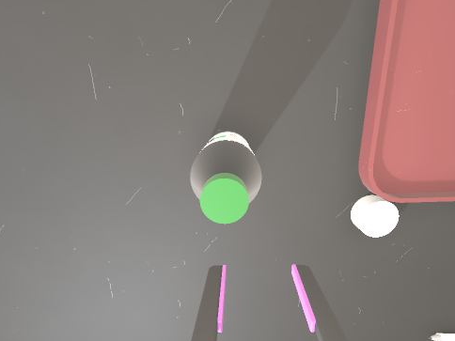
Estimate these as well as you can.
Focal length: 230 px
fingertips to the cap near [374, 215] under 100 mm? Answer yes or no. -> No
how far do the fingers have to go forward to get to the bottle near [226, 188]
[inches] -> 1.4 in
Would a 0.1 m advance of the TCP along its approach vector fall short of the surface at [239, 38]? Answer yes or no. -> Yes
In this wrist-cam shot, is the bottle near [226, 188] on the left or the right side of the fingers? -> Left
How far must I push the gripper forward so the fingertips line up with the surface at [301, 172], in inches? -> 8.2 in
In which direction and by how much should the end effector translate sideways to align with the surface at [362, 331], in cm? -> Right 20.7 cm
